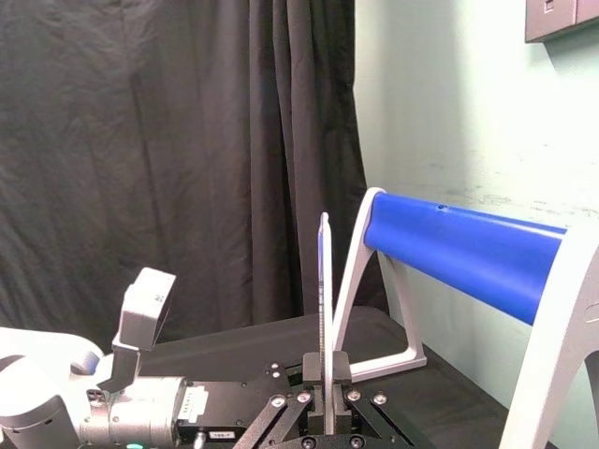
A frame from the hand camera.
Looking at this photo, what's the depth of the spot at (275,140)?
about 96.1 centimetres
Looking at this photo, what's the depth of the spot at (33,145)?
about 113.1 centimetres
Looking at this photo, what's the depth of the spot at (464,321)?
about 91.1 centimetres
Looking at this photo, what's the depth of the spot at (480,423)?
about 43.4 centimetres
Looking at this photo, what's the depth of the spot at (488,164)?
about 76.9 centimetres
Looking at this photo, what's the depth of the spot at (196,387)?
about 32.7 centimetres
